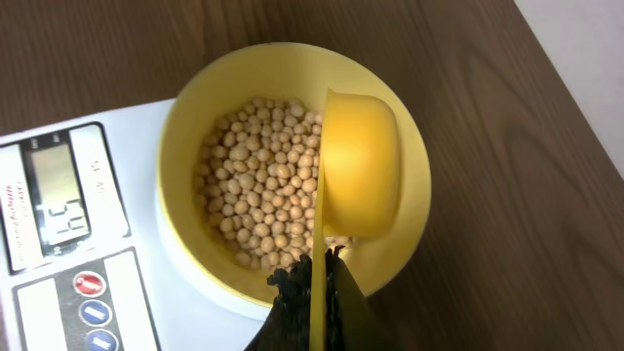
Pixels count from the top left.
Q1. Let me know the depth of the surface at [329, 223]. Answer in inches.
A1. The depth is 4.9 inches.

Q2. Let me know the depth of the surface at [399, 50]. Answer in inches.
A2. The depth is 11.1 inches.

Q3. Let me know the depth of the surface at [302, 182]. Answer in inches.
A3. The depth is 6.7 inches.

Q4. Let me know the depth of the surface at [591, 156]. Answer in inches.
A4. The depth is 12.4 inches.

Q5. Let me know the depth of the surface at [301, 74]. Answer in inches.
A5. The depth is 6.5 inches.

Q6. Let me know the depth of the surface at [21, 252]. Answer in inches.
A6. The depth is 6.1 inches.

